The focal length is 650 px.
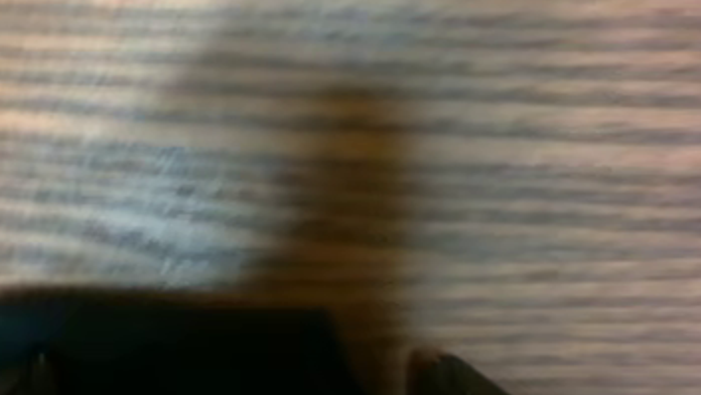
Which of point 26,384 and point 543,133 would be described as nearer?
point 26,384

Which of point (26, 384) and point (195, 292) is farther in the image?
point (195, 292)

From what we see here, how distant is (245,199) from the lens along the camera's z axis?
0.10 meters

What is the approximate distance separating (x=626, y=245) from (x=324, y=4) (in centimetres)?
5.9

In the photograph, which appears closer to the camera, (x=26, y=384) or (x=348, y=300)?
(x=26, y=384)

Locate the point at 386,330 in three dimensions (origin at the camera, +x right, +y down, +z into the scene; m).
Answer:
(0.005, 0.020, 0.104)

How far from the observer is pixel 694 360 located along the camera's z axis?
0.11 meters

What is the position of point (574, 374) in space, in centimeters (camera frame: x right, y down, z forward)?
(3.3, 2.7, 10.8)

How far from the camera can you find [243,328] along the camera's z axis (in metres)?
0.10

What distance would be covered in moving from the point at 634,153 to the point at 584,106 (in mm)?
10

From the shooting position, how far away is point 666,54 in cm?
10.6

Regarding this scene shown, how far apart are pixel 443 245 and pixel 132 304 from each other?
50mm

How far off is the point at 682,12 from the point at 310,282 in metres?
0.07

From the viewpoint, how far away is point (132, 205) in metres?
0.10

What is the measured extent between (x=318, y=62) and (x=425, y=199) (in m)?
0.03

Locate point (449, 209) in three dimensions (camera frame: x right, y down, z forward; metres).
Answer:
(0.015, 0.002, 0.104)

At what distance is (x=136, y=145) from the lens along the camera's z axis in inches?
3.84

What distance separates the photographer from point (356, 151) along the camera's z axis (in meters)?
0.10

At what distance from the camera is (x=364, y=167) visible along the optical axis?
0.10 meters

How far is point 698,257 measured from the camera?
10.8cm

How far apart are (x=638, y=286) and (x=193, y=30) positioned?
0.08m
